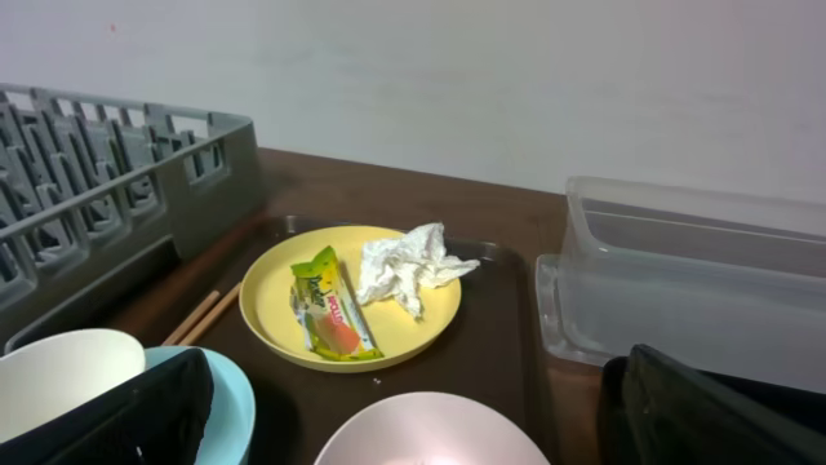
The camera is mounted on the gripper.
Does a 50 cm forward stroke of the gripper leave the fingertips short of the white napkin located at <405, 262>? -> No
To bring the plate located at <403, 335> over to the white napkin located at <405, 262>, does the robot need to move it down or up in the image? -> Up
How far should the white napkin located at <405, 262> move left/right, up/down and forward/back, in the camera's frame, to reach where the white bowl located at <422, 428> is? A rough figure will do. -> 1 cm to the right, 8 cm down and 15 cm back
